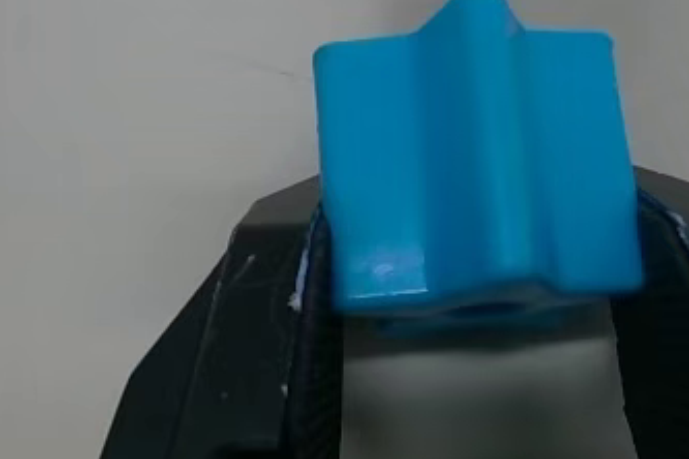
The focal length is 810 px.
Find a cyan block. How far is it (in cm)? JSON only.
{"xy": [476, 178], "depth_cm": 7.3}
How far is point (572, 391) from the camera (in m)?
0.092
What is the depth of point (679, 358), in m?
0.071
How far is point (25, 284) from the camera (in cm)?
10.2
